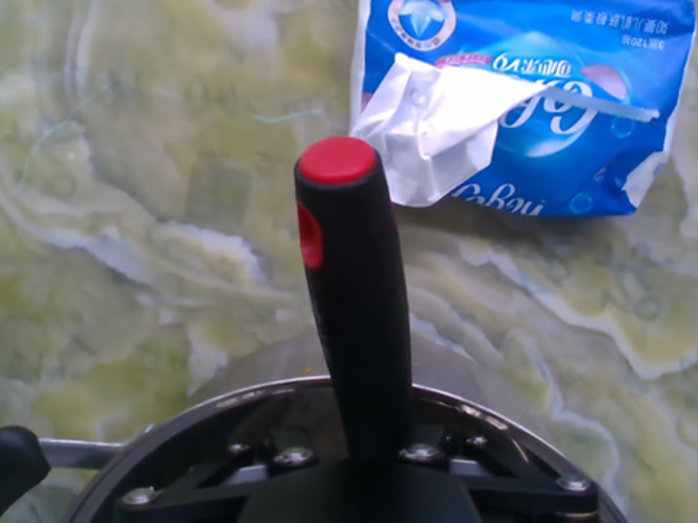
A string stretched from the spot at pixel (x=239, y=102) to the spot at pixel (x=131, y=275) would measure 0.11 meters.
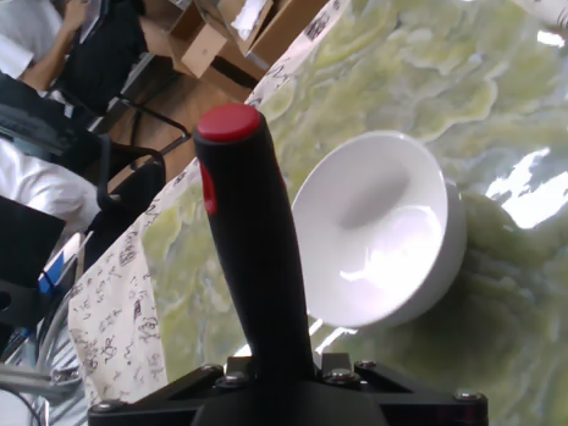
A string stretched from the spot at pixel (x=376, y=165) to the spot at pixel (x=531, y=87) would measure 0.16 meters.
